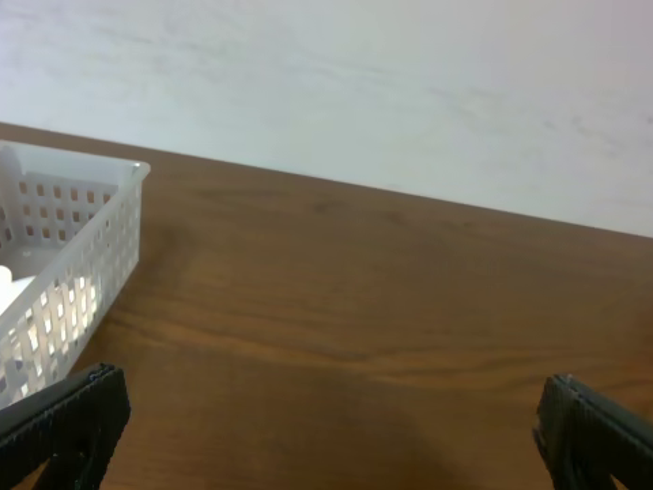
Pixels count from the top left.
Operator: from the fingertips, is the white container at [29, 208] under 0.2 m away
a) No
b) Yes
Robot: a)
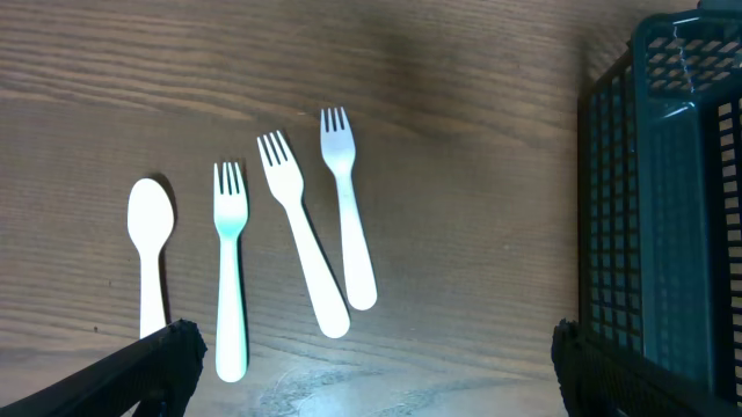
Operator: from the fingertips, is the spoon under 0.2 m away
a) Yes
b) No
Robot: b)
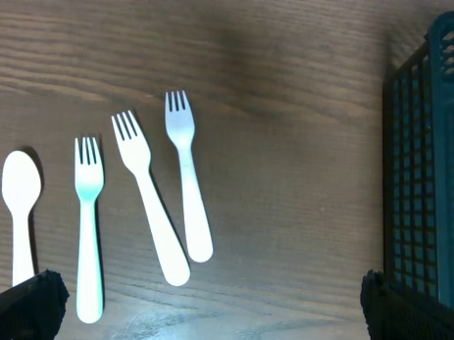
Operator: from the fingertips, is the white spoon under 0.43 m away
a) No
b) Yes
Robot: b)
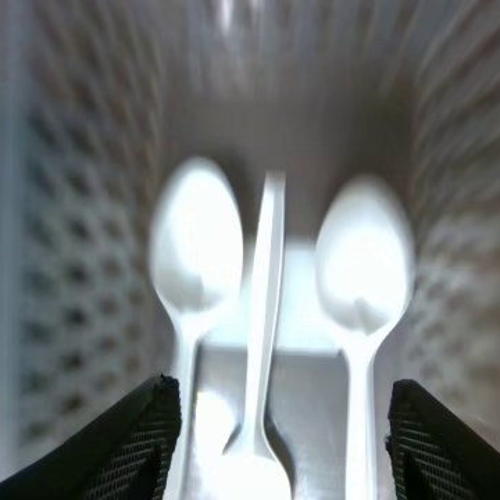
Operator: from the fingertips, is the white spoon at [250, 472] under 0.2 m away
a) No
b) Yes
Robot: b)
